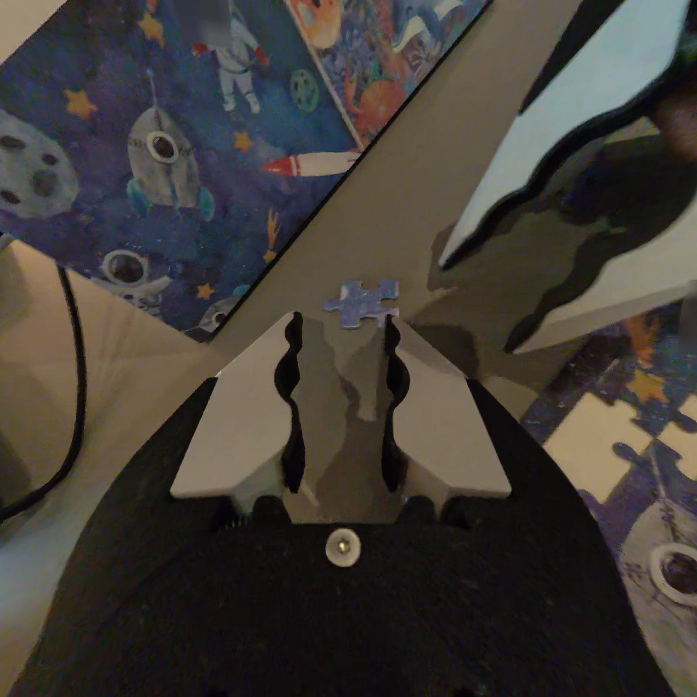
### camera to pixel (640,639) distance pls
Round it. Answer in a sentence.
Pixel (640,639) appears at a camera distance of 4 cm.

### camera to pixel (572,93) distance pls
Round it. Answer in a sentence.
Pixel (572,93) appears at a camera distance of 10 cm.

### camera to pixel (78,455) distance pls
Round it. Answer in a sentence.
Pixel (78,455) appears at a camera distance of 17 cm.

### camera to pixel (301,167) distance pls
Round it. Answer in a sentence.
Pixel (301,167) appears at a camera distance of 16 cm.

